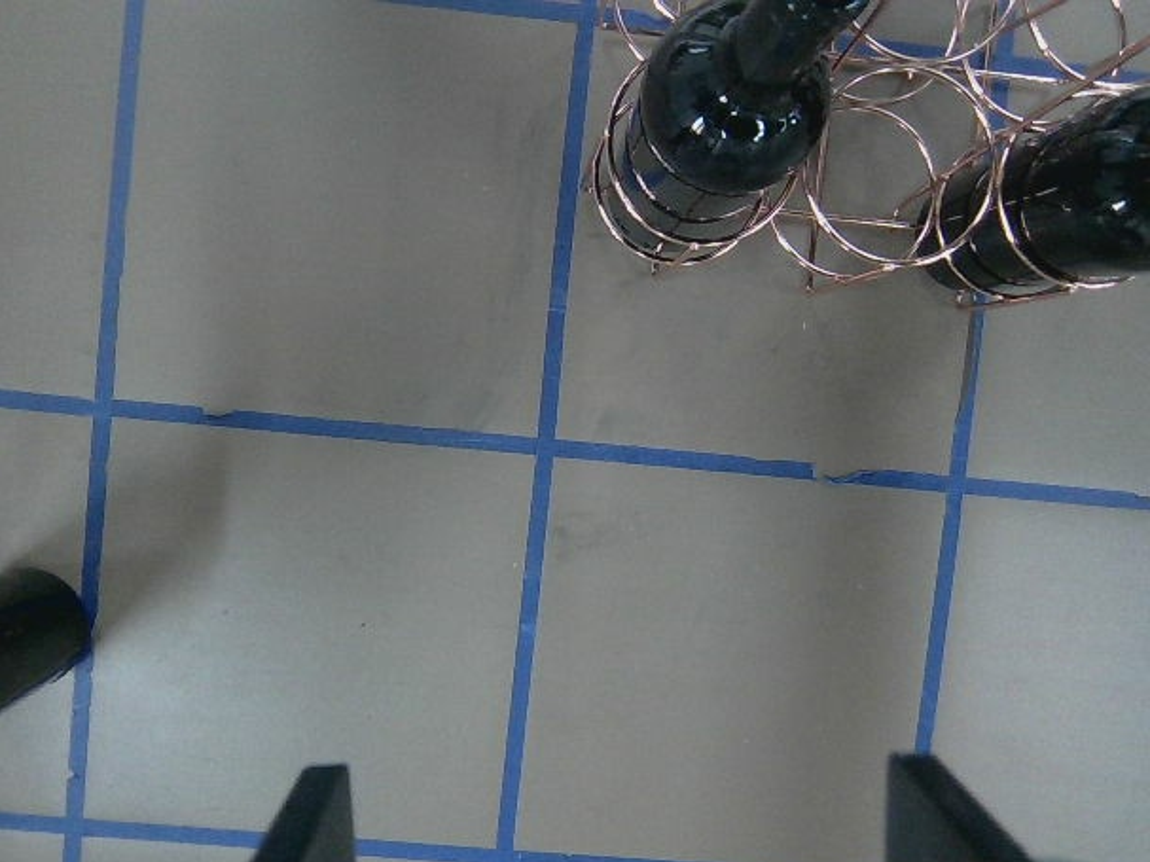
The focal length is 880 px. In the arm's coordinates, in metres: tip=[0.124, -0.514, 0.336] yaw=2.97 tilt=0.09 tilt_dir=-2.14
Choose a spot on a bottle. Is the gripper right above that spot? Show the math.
Bottle: at (730, 108)
Where the gripper would land: (550, 553)
Gap right in the picture: about 0.062 m
Gap up in the picture: about 0.181 m
Picture right, in the arm's axes = (cos(yaw), sin(yaw)) = (cos(2.97), sin(2.97)) = (-0.985, 0.171)
Picture up, in the arm's axes = (-sin(yaw), cos(yaw)) = (-0.171, -0.985)
Move = gap right * picture right + gap up * picture up = 0.062 * (-0.985, 0.171) + 0.181 * (-0.171, -0.985) = (-0.092, -0.168) m
Target = tip + move = (0.124, -0.514) + (-0.092, -0.168) = (0.032, -0.682) m
Distance to move = sqrt((-0.092)^2 + (-0.168)^2) = 0.192 m
Lined up (within 0.02 m)? 0.192 >= 0.02, so no
